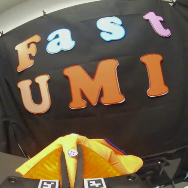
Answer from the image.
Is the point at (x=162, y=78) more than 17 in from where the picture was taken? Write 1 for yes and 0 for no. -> 1
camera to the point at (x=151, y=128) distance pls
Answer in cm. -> 72.8 cm
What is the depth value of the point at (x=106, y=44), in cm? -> 79.2 cm
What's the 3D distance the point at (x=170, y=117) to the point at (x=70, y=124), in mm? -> 703 mm
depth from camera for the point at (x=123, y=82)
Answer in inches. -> 30.3 in
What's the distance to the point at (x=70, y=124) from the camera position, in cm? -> 79.8 cm
